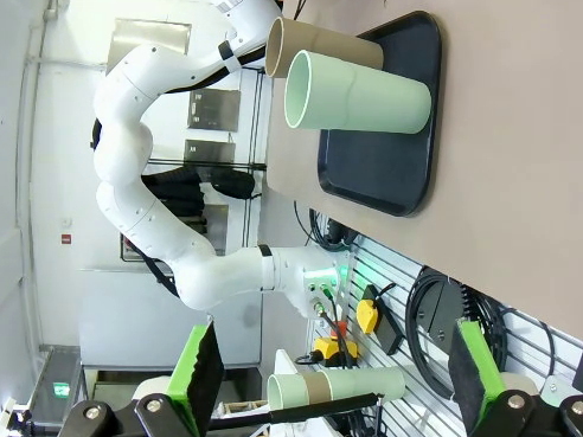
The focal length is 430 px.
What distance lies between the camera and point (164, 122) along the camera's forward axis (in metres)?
4.151

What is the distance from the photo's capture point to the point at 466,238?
42.2cm

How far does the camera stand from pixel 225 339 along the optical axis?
4.523 m

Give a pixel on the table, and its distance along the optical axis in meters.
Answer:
(559,119), 0.305 meters

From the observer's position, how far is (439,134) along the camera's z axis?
0.468 meters

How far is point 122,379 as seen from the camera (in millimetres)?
4553

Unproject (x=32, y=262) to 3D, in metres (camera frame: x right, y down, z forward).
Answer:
(-2.721, 0.462, 3.933)

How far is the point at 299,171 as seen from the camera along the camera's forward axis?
93.5 centimetres

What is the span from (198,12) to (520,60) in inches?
173.48

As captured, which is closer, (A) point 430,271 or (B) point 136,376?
(A) point 430,271

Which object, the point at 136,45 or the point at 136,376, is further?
the point at 136,376

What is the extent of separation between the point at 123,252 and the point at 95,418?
14.694 ft

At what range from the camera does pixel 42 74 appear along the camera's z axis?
3707 millimetres

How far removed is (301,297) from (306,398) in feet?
1.163

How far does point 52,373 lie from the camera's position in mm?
3974

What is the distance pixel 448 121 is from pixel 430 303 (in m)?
0.353

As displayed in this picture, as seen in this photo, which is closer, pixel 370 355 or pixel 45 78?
pixel 370 355

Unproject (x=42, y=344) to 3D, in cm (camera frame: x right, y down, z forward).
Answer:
(-277.8, 138.1, 407.0)
